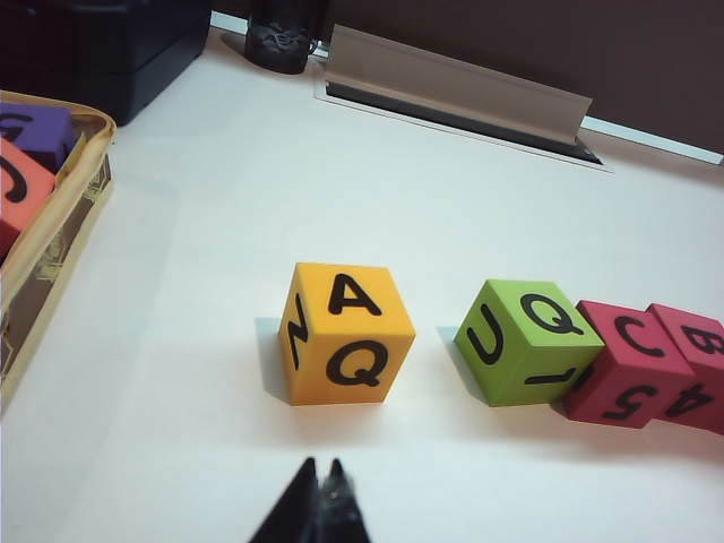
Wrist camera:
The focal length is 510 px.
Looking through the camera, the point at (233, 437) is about 22.9 centimetres away.
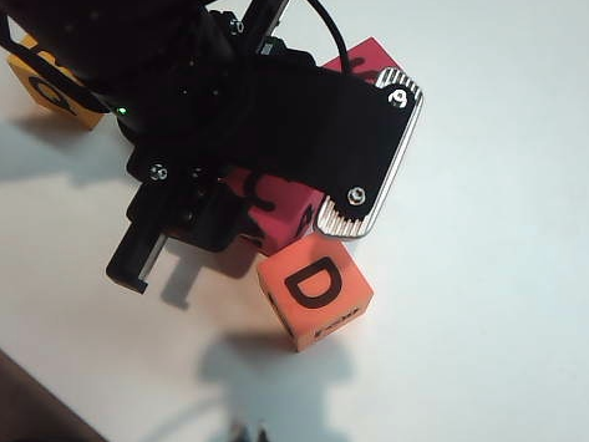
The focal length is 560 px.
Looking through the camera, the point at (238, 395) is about 35.1 centimetres away.
